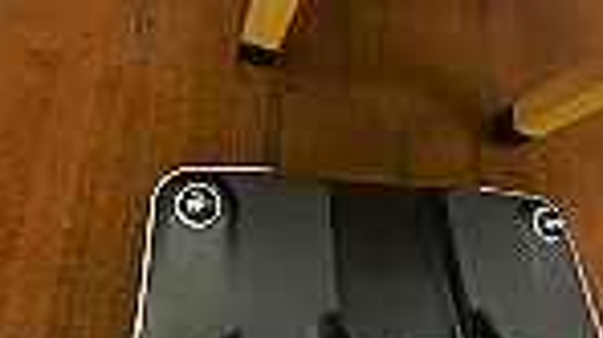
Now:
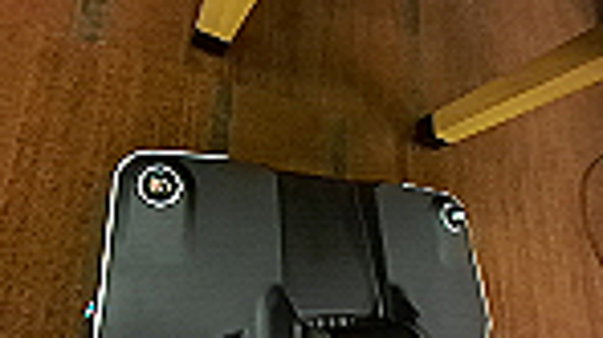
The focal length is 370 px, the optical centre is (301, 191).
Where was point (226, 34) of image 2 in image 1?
[271, 43]
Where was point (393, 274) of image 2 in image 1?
[473, 298]
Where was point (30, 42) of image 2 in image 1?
[89, 72]
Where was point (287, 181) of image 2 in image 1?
[340, 192]
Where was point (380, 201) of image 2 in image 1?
[453, 211]
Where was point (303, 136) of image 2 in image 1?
[361, 142]
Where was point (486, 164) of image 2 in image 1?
[584, 159]
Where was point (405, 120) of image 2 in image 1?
[478, 115]
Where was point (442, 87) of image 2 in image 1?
[520, 75]
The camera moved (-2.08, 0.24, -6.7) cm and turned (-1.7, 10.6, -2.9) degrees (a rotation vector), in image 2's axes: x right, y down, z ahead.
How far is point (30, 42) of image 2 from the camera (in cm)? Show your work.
Match in image 1: (89, 72)
Lens distortion: small
With the camera's turn undone = (89, 72) rotated by (1.7, -10.6, 2.9) degrees = (-9, 28)
Parallax in x = -9 - 30 = -39 px
Pixels from centre = -9 - 301 = -310 px
Depth = (focal length × move right - pixels from centre × move ahead) / parallax = (370 × (-2.08) - (-310) × (-6.7)) / (-39) = (-769.6 - 2077) / (-39) = -2846.6 / (-39) = 73.0 cm
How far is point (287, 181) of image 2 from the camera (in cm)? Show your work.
Match in image 1: (340, 192)
Lens distortion: small
With the camera's turn undone = (340, 192) rotated by (1.7, -10.6, 2.9) degrees = (272, 181)
Parallax in x = 272 - 287 = -15 px
Pixels from centre = 272 - 301 = -29 px
Depth = (focal length × move right - pixels from centre × move ahead) / parallax = (370 × (-2.08) - (-29) × (-6.7)) / (-15) = (-769.6 - 194.3) / (-15) = -963.9 / (-15) = 64.3 cm
